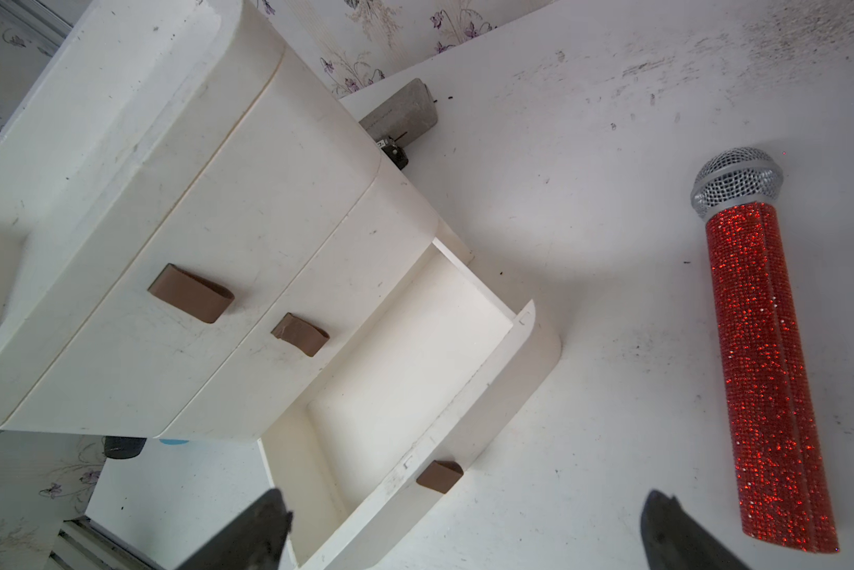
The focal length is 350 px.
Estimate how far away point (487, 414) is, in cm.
26.1
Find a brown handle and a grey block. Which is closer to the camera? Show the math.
Brown handle: pixel (199, 296), depth ≈ 20.8 cm
Grey block: pixel (404, 116), depth ≈ 46.2 cm
Comparison: 20.8 < 46.2
Answer: brown handle
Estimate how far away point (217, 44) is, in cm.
16.5
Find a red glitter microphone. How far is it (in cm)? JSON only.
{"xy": [786, 514], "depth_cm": 18.0}
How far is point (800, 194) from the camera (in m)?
0.253
